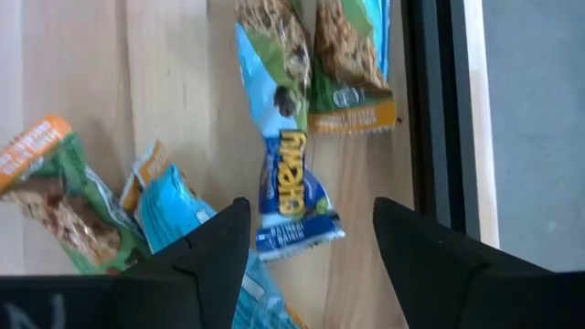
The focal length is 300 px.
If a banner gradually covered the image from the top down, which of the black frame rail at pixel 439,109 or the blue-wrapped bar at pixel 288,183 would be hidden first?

the black frame rail

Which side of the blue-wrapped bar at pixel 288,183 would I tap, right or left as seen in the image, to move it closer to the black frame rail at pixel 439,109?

left

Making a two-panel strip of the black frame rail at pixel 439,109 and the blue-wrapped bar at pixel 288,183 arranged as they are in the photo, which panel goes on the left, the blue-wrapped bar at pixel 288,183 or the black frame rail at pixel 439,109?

the blue-wrapped bar

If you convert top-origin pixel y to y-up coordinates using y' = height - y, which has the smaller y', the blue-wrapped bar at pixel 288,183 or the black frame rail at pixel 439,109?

the blue-wrapped bar

